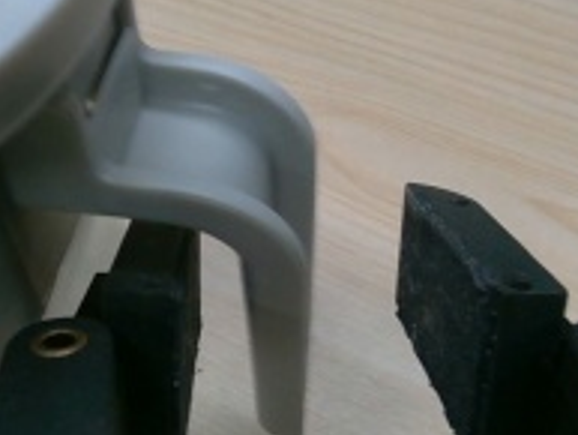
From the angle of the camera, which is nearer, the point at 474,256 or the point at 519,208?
the point at 474,256

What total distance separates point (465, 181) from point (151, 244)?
0.439 feet

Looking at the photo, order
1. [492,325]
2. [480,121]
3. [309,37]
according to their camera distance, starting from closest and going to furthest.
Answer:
[492,325] → [480,121] → [309,37]

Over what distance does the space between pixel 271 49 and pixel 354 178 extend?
0.064m

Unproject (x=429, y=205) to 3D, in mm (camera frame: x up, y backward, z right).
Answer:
(2, -95, 20)

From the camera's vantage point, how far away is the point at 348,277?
0.565 feet

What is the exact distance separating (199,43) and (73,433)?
0.618ft

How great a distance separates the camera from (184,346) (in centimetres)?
7.5

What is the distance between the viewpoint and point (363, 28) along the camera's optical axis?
0.238m

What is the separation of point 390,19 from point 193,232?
0.587 feet

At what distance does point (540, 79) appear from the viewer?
22.7 cm

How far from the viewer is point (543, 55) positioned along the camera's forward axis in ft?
0.771

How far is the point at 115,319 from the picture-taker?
7.2cm

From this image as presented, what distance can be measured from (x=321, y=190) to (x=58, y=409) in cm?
13.6

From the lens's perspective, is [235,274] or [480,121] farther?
[480,121]

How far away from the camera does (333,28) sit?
9.32 inches

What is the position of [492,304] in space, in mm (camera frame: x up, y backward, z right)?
(-10, -74, 22)

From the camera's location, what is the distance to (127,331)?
0.238 feet

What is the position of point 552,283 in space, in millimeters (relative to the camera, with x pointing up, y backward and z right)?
(-7, -76, 30)

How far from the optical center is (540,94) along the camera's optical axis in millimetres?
222

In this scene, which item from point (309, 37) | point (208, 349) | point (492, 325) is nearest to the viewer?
point (492, 325)

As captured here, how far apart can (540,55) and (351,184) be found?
9.6 centimetres
